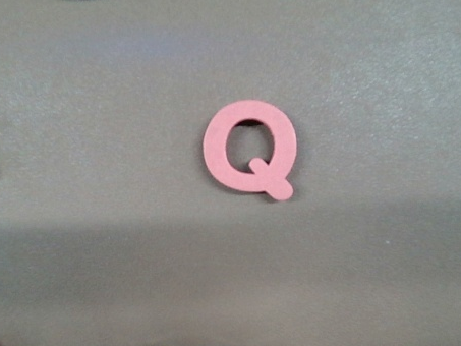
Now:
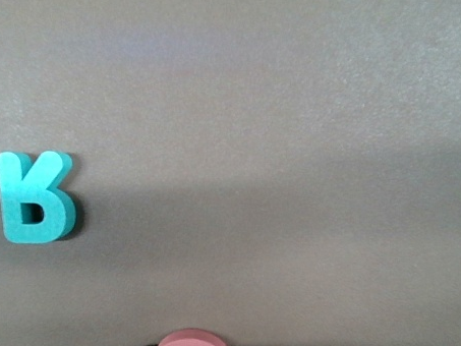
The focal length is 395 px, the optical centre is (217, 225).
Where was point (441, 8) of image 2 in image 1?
out of view
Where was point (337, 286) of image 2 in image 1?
[408, 50]
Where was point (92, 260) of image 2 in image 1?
[143, 20]
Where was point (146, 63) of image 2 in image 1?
out of view
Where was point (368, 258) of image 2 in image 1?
[443, 18]
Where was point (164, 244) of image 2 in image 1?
[225, 1]
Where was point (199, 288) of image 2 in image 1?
[261, 52]
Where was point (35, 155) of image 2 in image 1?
out of view
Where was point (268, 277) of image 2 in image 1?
[335, 39]
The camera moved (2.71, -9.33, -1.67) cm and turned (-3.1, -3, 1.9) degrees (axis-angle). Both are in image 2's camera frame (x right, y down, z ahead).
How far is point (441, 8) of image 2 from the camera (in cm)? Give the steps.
In image 1: out of view, so can't triangulate
Depth by eye ≈ 12.5 cm
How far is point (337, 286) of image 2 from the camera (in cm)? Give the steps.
In image 1: (408, 50)
Lens distortion: small
Corrected for the turn = (408, 50) rotated by (3.1, 3, -1.9) degrees = (433, 11)
Disparity in y = 11 - 286 = -275 px
Pixels from centre = 11 - 225 = -214 px
Depth = (focal length * move down - pixels from centre * move ahead) / disparity = (395 * (-9.33) - (-214) * (-1.67)) / (-275) = (-3685.35 - 357.38) / (-275) = -4042.73 / (-275) = 14.7 cm
